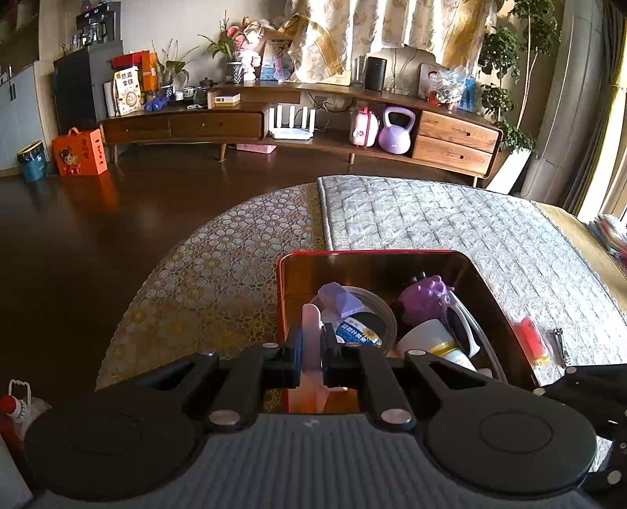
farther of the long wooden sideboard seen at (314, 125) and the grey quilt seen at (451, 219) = long wooden sideboard
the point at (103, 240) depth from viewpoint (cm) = 111.6
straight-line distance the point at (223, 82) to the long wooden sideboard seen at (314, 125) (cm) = 61.3
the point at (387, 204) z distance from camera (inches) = 16.6
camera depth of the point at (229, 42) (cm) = 135.6
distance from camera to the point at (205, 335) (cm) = 25.0
